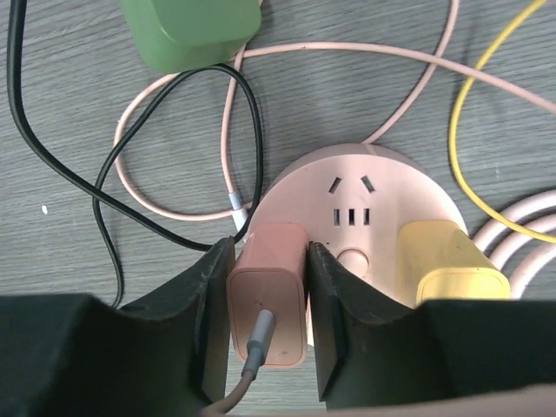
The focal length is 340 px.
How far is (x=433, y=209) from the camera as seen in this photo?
5.54 inches

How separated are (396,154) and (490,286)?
0.068 metres

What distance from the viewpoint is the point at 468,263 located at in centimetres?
11.3

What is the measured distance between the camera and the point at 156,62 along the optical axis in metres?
0.135

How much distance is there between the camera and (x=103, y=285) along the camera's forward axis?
0.222 metres

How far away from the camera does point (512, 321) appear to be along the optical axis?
0.033m

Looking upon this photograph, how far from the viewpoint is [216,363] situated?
10.0 centimetres

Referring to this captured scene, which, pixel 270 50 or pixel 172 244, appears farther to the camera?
pixel 172 244

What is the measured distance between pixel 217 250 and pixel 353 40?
111 mm

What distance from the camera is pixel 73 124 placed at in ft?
0.629

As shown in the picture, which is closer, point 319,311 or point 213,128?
point 319,311

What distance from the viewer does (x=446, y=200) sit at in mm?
139

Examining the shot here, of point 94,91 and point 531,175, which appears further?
point 94,91

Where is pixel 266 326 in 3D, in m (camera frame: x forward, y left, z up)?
(0.113, 0.004, -0.039)

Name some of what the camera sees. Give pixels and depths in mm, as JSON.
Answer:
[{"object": "pink plug", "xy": [268, 296], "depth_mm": 117}, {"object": "yellow plug", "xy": [447, 270], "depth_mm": 112}, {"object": "round pink socket", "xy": [365, 195], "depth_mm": 143}]

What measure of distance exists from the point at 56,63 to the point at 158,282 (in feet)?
0.449

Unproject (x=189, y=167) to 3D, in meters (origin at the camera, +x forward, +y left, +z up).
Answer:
(0.186, 0.049, 0.022)

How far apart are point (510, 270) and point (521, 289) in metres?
0.010
